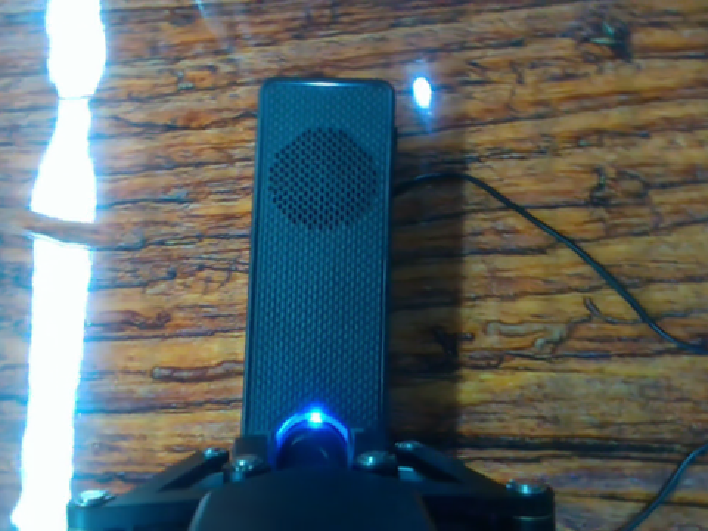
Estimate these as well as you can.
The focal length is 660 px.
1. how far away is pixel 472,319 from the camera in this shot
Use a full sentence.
The depth of pixel 472,319 is 32.5 cm.
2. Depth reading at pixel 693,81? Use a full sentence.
The image puts pixel 693,81 at a depth of 33.3 cm.
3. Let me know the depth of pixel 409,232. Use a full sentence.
The distance from the camera to pixel 409,232 comes out to 33.1 cm.
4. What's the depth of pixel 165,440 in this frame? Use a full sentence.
Judging by eye, pixel 165,440 is 32.6 cm from the camera.
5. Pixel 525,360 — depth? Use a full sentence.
From where the picture was taken, pixel 525,360 is about 32.2 cm away.
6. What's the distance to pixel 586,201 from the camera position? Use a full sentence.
In this image, the depth of pixel 586,201 is roughly 32.9 cm.
